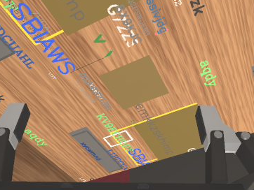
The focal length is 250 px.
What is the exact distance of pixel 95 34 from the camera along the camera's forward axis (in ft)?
0.926

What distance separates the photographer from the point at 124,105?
1.166 feet

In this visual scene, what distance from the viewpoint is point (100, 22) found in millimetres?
272

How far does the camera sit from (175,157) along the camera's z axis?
75.0cm

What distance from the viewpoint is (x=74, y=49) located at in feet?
0.966

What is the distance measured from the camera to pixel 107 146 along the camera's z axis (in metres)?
0.418

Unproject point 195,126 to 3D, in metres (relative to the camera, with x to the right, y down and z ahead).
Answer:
(0.105, 0.049, 0.388)

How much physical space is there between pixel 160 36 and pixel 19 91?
19.6 centimetres

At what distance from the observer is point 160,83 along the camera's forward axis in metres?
0.330

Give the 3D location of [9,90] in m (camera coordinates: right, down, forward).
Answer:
(-0.154, -0.006, 0.335)

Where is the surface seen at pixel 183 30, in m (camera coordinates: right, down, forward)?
(0.063, -0.072, 0.280)

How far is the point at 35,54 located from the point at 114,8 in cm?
10.9

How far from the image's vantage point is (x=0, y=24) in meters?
0.273

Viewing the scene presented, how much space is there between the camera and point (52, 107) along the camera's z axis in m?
0.356
